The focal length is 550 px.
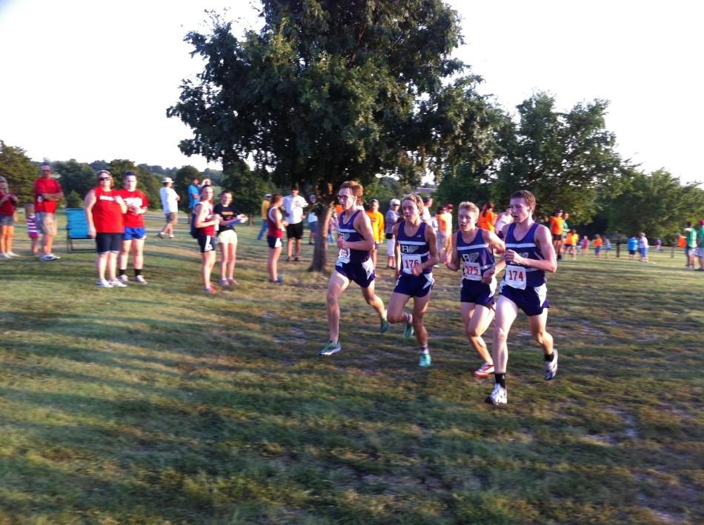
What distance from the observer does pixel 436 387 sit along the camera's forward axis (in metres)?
5.74

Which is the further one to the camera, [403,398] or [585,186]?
[585,186]

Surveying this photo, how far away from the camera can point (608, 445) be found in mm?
4422

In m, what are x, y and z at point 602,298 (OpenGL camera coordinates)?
(5.64, -0.80, -12.30)

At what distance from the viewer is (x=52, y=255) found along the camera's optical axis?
1228 cm

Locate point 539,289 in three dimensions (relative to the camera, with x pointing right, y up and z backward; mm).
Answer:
(1882, -276, -5492)

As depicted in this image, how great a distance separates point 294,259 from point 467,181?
2362cm

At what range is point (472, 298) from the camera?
6062 millimetres

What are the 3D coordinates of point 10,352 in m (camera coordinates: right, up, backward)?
(-3.70, -0.97, -5.93)

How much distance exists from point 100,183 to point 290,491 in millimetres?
7424

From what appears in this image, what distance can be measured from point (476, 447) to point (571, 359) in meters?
3.35

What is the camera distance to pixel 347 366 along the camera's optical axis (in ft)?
21.0

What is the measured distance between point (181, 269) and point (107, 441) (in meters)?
9.02

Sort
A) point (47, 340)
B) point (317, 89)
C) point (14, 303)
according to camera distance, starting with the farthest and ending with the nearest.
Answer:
1. point (317, 89)
2. point (14, 303)
3. point (47, 340)

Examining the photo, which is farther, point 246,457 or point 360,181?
point 360,181

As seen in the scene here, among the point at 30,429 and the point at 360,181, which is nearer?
the point at 30,429

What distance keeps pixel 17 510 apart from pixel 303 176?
1090 centimetres

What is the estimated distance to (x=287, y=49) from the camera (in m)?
10.9

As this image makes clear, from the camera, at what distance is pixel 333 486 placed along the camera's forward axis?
12.0 feet

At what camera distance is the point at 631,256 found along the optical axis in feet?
126

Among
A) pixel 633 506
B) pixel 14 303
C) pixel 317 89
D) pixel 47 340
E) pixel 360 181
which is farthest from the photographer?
pixel 360 181

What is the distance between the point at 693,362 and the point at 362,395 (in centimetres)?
459

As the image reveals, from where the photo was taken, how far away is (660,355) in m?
7.39
